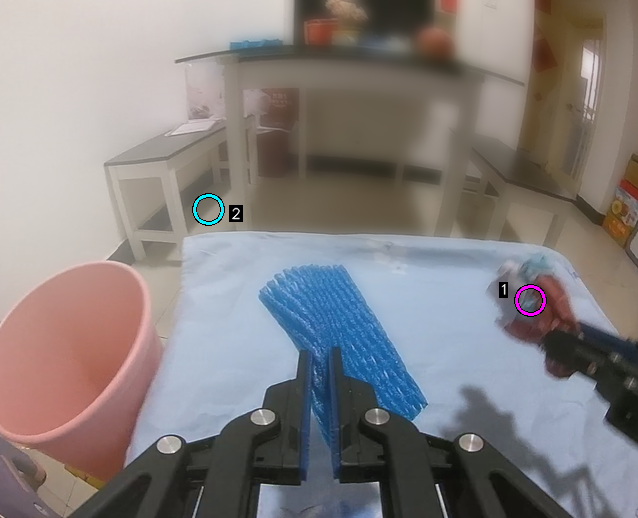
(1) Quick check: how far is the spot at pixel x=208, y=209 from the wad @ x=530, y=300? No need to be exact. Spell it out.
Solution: one thousand five hundred fifty-one millimetres
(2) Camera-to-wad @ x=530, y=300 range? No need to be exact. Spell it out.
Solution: one hundred thirty-nine millimetres
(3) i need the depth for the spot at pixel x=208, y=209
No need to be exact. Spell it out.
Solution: one thousand four hundred ninety-nine millimetres
